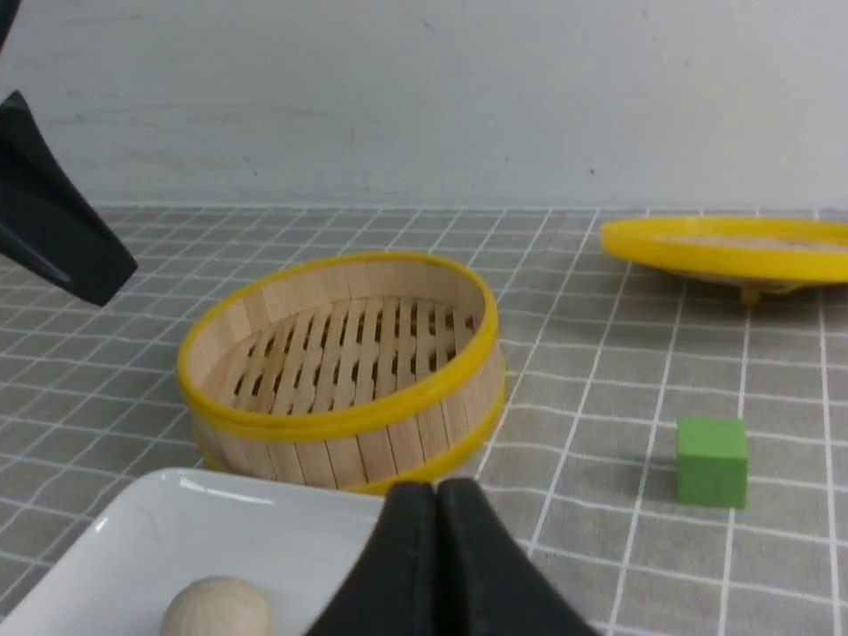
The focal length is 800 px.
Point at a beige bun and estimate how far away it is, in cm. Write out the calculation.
Location: (215, 607)
Opposite edges: (170, 605), (269, 605)
Span in the image = 269 - 170 = 99 px
Real span ~ 4.6 cm
Distance from the camera = focal length * real span / span in the image = 800 * 4.6 / 99 = 37.2 cm
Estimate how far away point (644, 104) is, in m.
0.750
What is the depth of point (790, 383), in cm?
52.7
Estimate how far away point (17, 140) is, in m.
0.256
